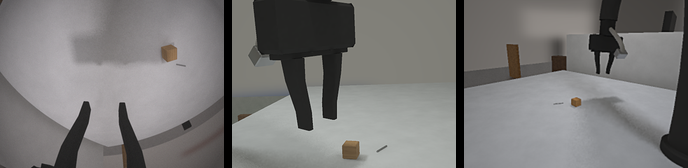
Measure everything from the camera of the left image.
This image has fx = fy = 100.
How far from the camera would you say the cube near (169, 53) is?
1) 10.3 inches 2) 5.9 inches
2)

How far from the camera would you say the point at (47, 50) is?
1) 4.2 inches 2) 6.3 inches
2)

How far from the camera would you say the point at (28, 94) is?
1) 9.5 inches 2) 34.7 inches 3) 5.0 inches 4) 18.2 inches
1)

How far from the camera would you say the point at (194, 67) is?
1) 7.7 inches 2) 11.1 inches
1)

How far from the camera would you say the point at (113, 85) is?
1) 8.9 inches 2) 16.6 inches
1)

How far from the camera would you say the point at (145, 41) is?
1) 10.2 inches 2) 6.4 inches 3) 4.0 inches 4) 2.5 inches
2)

